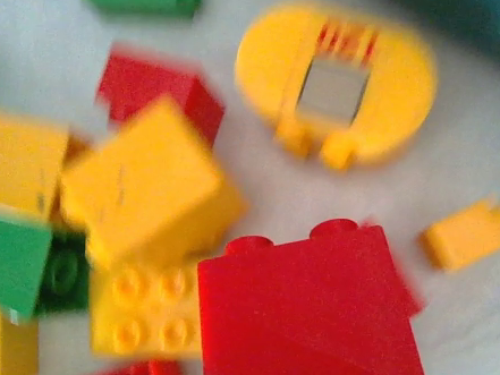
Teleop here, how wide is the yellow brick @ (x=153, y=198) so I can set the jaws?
1.7 in.

